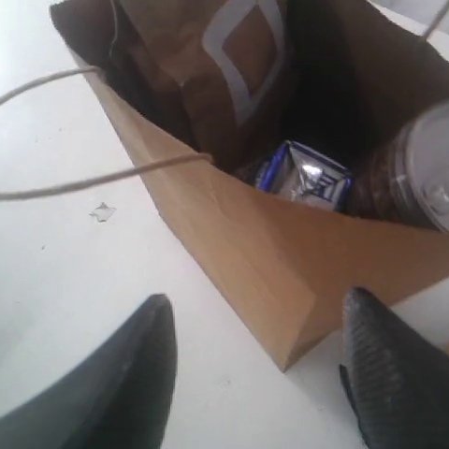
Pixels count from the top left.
Query: The pouch at 233,65 sideways from the fingers: how far? No need to be exact. Reply in plain English.
Result: The lateral shift required before the jaws line up with the pouch at 233,65 is 1 cm left.
Query: tell me up or down in the wrist image to point at the pouch at 233,65
Reply in plain English.
Result: To point straight at the pouch at 233,65, the robot's hand shifts in its camera picture up.
